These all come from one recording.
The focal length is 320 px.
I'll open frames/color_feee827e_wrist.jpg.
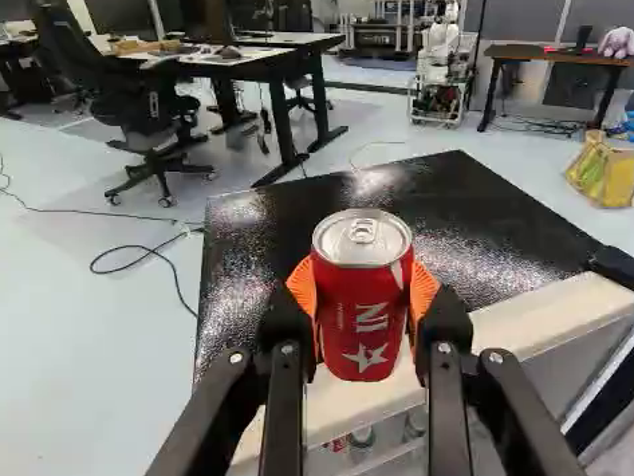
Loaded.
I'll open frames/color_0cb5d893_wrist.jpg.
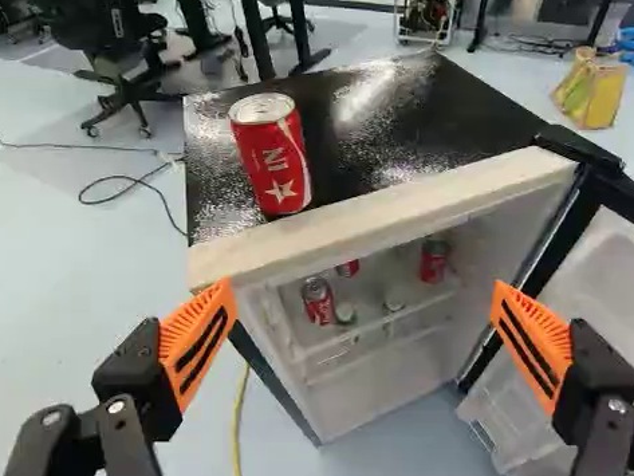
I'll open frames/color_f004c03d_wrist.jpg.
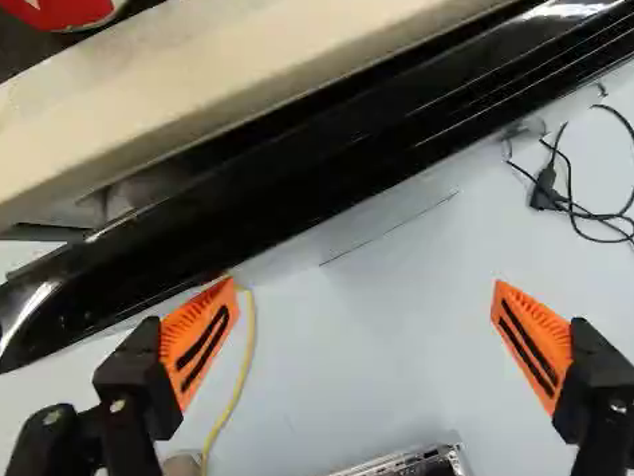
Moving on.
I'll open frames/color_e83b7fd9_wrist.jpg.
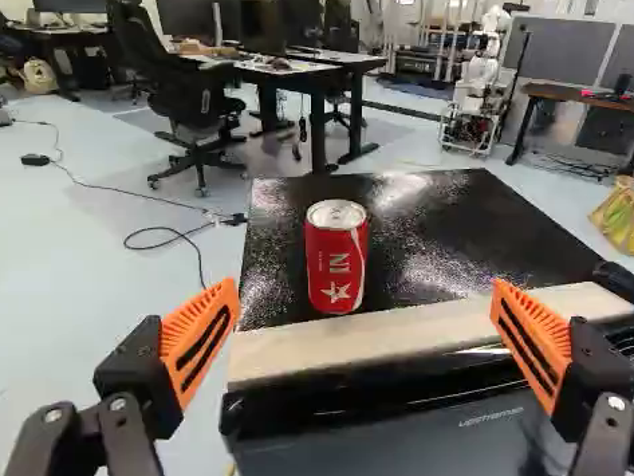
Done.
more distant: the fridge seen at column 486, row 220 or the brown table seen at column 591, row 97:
brown table
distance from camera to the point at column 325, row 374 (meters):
0.28
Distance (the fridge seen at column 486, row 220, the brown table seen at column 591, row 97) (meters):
2.81
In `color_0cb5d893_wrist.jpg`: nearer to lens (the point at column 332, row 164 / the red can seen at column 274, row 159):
red can seen at column 274, row 159
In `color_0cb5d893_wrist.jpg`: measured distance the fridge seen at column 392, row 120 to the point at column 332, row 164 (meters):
0.13
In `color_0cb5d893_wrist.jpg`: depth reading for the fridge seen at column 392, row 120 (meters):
0.44
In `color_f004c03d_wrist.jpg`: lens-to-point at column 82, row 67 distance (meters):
0.15
